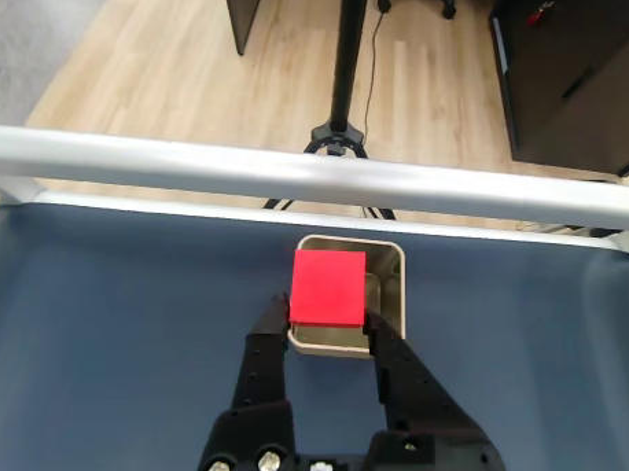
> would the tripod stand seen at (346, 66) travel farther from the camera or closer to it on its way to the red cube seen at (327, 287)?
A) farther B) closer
B)
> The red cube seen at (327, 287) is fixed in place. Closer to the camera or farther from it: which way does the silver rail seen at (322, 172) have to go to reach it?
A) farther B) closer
B)
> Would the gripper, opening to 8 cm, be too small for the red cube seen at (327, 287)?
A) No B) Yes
A)
